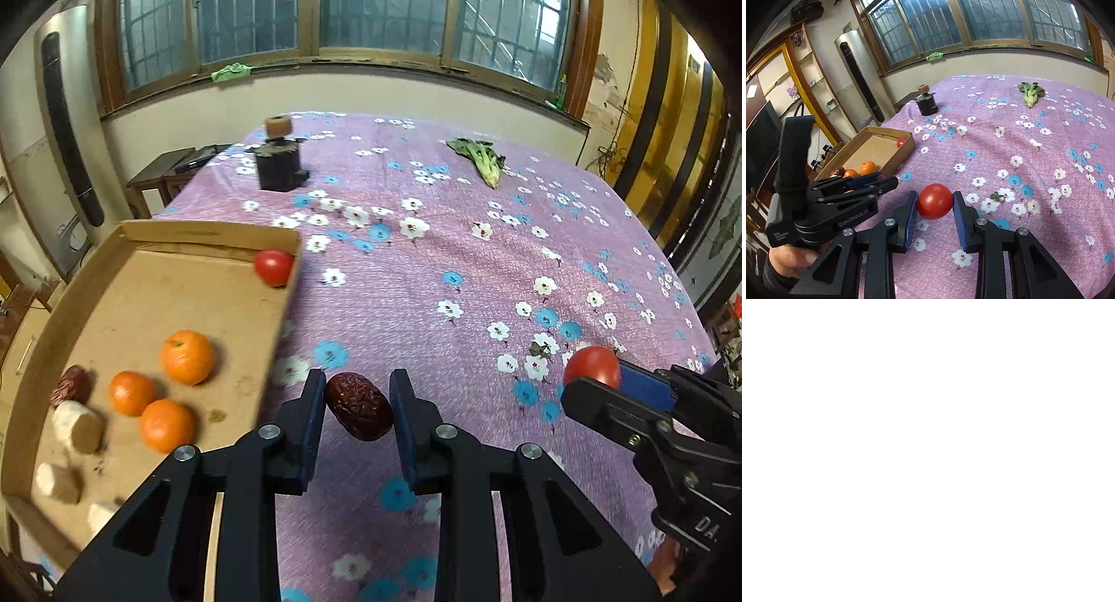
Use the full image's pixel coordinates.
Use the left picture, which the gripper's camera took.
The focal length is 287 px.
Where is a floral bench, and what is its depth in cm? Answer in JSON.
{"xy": [417, 296], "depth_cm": 23.0}
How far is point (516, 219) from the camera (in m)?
0.318
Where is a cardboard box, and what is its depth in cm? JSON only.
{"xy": [283, 305], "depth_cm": 17.3}
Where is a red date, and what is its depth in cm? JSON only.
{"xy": [357, 412], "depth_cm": 10.4}
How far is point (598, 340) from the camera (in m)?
0.184
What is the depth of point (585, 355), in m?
0.093
